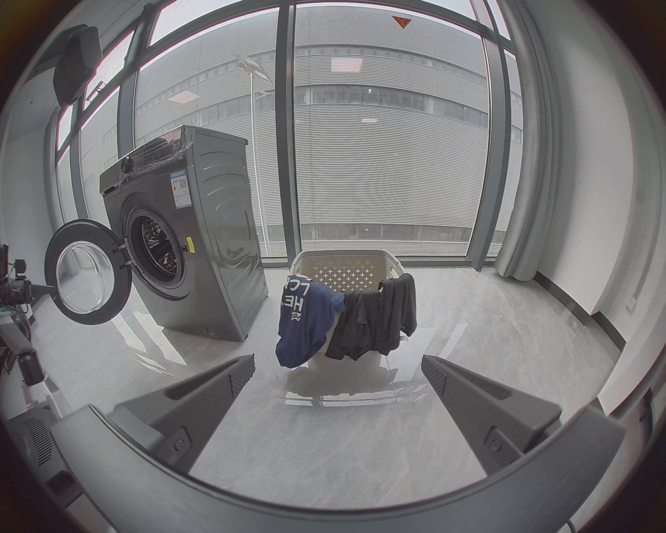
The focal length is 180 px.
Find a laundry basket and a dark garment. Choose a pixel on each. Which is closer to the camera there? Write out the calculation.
Laundry basket: pixel (341, 271), depth: about 78.1 cm
Dark garment: pixel (373, 319), depth: about 55.2 cm
Comparison: 55.2 < 78.1
Answer: dark garment
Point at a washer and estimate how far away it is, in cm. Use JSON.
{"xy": [177, 197], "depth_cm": 41.0}
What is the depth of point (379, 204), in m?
1.210
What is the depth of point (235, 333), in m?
0.688
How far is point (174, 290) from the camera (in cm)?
58.9
